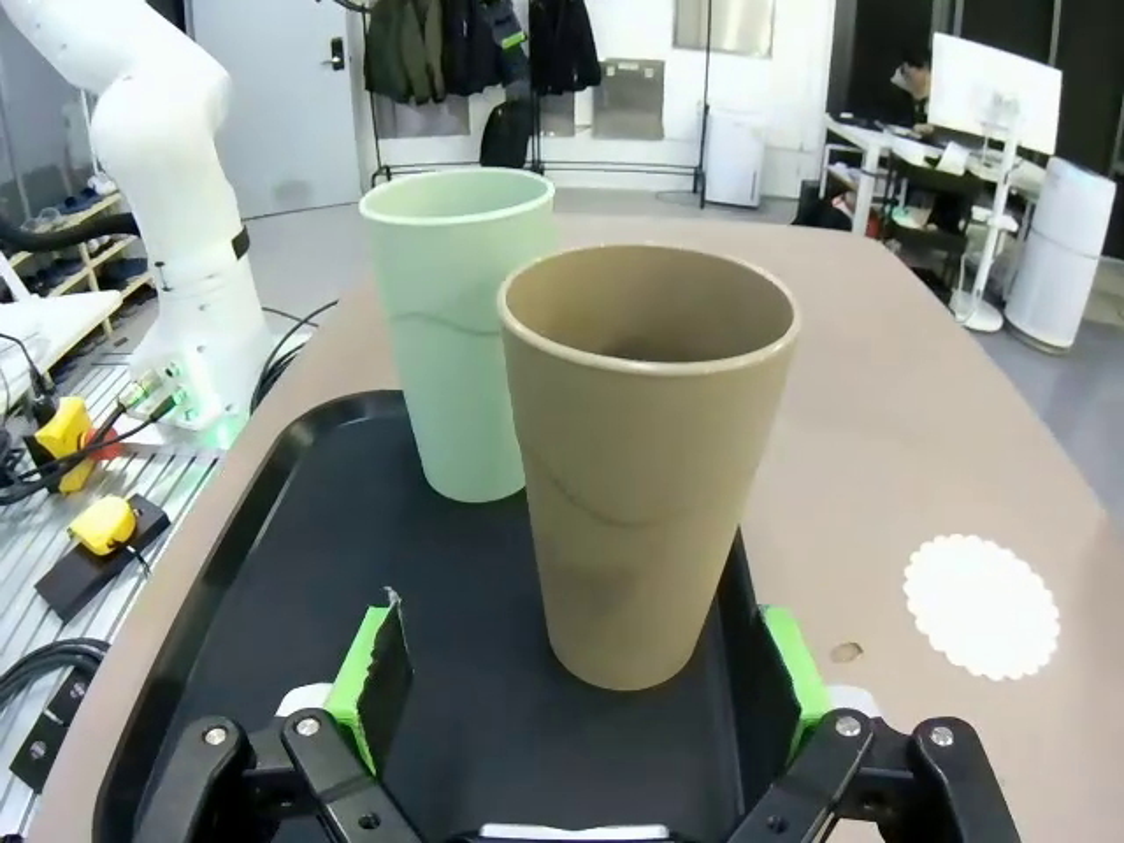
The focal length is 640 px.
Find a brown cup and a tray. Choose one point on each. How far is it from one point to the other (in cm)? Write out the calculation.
Brown cup: pixel (619, 446), depth ≈ 15.5 cm
Tray: pixel (504, 738), depth ≈ 23.0 cm
Difference in the image plane ≈ 12.0 cm
Depth difference = 23.0 - 15.5 = 7.5 cm
Total distance = sqrt(difference in the image plane^2 + depth difference^2) = sqrt(12.0^2 + 7.5^2) = 14.2 cm
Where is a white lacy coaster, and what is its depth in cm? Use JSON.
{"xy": [986, 610], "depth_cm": 26.9}
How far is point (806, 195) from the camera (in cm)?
292.0
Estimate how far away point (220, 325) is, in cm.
58.3
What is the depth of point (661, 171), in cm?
370.1
